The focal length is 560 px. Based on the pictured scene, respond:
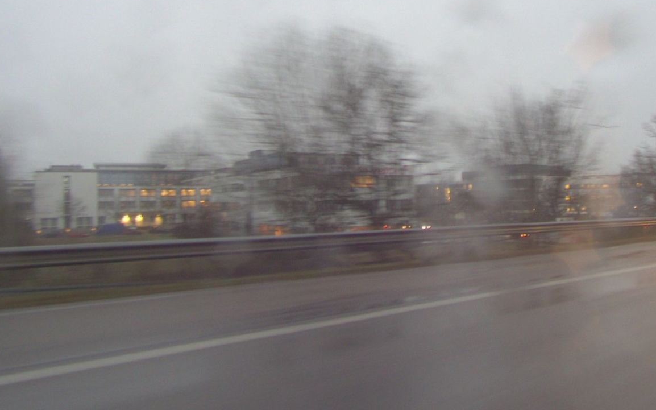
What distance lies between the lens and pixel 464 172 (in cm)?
2836

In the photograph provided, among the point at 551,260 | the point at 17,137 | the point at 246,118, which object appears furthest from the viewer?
the point at 17,137

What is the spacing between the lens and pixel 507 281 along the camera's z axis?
9.65 meters

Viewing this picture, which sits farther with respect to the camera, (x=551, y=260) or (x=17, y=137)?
(x=17, y=137)

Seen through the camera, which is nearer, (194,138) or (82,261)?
(82,261)

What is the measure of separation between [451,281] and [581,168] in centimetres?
1945

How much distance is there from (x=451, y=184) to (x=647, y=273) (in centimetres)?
1611

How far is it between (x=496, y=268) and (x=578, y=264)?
2022mm

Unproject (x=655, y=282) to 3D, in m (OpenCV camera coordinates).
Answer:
(5.65, 1.29, 9.53)

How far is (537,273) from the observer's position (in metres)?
10.6

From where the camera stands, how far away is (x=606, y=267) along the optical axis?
11529mm

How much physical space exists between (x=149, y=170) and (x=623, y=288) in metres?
29.6

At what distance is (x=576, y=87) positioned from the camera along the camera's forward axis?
78.3 feet

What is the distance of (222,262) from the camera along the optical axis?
572 inches

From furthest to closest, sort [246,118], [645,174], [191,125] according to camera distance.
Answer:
[645,174] → [191,125] → [246,118]

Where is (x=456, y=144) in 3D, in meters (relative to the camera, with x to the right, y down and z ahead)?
(5.85, -2.67, 25.33)

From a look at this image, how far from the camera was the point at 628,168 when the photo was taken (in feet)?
139

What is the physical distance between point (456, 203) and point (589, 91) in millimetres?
9459

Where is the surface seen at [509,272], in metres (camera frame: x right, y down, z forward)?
(3.53, 1.26, 10.84)

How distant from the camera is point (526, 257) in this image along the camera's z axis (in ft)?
44.3

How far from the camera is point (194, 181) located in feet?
118

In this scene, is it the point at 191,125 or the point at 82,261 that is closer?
the point at 82,261

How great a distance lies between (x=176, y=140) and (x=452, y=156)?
18234 mm
